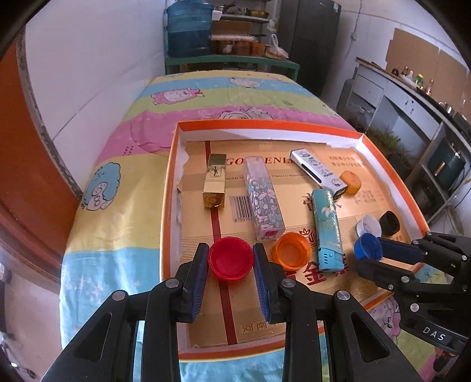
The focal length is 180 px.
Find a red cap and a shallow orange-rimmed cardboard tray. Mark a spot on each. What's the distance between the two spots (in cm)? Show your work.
Red cap: pixel (231, 255), depth: about 12.2 cm
Shallow orange-rimmed cardboard tray: pixel (231, 328), depth: about 10.4 cm
Offset across the image: about 5.1 cm
Depth offset = 12.2 - 10.4 = 1.8 cm
Straight-line distance = sqrt(offset across the image^2 + depth offset^2) = sqrt(5.1^2 + 1.8^2) = 5.4 cm
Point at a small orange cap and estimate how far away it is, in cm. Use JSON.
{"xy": [291, 251], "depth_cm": 13.8}
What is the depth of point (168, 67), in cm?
77.2
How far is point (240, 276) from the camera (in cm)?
11.3
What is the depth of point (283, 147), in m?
0.229
